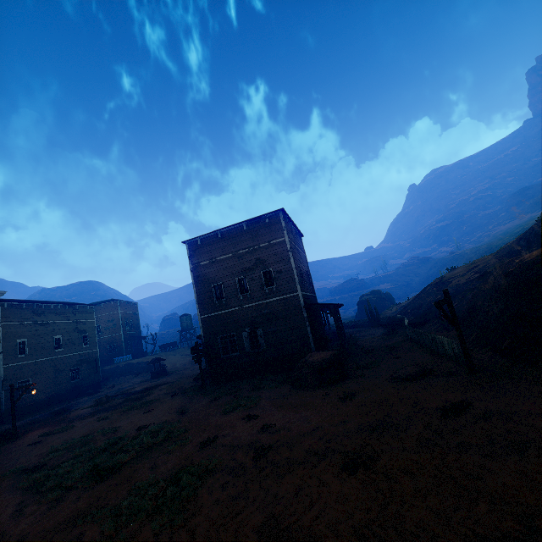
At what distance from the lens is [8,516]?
24.8ft

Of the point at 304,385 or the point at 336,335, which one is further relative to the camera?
the point at 336,335

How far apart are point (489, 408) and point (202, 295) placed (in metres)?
17.5

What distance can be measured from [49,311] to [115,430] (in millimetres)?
24877

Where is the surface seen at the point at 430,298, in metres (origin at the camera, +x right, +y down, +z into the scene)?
(16.44, 2.83, 27.91)

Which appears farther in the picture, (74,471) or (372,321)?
(372,321)

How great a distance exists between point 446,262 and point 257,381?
78299 mm

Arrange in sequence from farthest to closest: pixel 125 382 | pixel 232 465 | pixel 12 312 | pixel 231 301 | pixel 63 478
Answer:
pixel 125 382, pixel 12 312, pixel 231 301, pixel 63 478, pixel 232 465

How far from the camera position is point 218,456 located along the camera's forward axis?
819 cm

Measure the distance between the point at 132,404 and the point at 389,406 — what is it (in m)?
18.5

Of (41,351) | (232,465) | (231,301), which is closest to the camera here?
(232,465)

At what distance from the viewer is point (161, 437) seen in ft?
35.9

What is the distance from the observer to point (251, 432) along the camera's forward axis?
9.33 meters

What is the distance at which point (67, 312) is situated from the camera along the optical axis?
109 feet

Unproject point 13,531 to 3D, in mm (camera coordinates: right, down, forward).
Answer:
(-6367, 6430, 6691)

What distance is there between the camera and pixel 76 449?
11.8 m

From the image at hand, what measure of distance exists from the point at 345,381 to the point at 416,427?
19.0 ft

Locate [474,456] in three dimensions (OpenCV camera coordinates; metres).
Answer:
(4.17, 3.78, 5.54)

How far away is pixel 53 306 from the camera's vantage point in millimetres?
31734

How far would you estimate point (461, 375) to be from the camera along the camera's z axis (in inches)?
388

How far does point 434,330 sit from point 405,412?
12.5m

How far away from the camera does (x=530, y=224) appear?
5947cm

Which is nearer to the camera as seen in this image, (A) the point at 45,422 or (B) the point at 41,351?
(A) the point at 45,422
